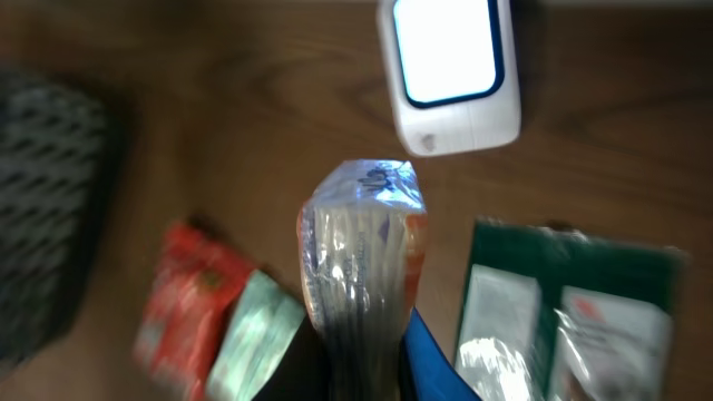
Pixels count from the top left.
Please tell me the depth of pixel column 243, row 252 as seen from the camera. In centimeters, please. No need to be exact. Roughly 39 centimeters from the viewpoint.
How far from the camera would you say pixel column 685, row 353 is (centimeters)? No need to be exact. Approximately 25 centimeters.
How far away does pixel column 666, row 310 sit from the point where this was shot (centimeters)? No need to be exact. 25 centimeters.
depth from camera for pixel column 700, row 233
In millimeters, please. It's roughly 256 millimeters from the lens.
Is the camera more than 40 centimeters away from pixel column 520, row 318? no
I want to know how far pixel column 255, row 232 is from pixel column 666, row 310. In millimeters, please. Roughly 358 millimeters in a straight line.
